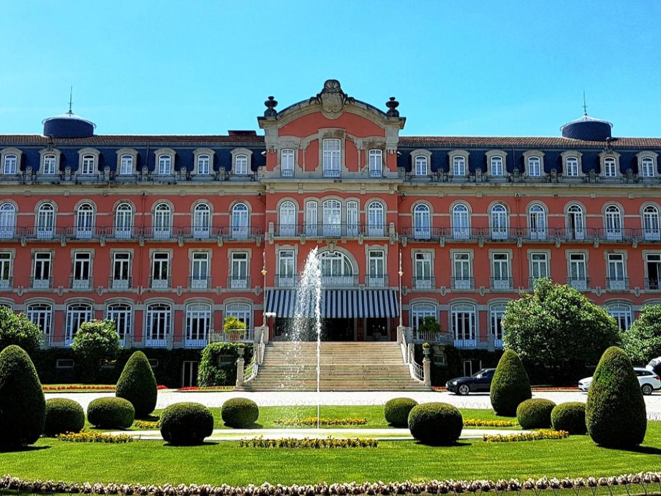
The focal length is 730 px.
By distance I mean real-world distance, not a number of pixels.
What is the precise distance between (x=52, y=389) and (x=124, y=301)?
10.8m

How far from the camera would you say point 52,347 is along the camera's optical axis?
132 feet

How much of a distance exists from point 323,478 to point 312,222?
32.0 meters

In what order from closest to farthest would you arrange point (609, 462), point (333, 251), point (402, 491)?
point (402, 491)
point (609, 462)
point (333, 251)

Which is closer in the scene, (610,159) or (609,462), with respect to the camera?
(609,462)

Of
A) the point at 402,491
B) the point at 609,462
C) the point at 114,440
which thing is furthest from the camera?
the point at 114,440

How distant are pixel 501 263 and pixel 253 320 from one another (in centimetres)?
1502

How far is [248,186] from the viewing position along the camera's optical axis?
43774 millimetres

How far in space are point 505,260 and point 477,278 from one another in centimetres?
213

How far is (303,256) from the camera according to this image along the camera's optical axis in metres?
41.9

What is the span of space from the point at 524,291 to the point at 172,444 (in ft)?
96.3

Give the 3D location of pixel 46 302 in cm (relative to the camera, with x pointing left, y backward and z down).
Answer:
(1636, -4257, 315)

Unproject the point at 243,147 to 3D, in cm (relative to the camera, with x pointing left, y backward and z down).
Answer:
(532, -4507, -611)

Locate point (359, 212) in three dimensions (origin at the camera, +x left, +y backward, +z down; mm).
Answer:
(-1709, -42604, -2043)

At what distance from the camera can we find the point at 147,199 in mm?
44364

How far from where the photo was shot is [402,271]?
4259 cm

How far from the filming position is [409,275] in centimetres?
4270

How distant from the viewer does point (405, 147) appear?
4551cm

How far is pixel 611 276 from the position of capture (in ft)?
142

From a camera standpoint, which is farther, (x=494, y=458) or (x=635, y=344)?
(x=635, y=344)

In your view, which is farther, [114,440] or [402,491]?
[114,440]

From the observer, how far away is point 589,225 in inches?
1733

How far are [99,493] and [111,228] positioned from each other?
35564mm
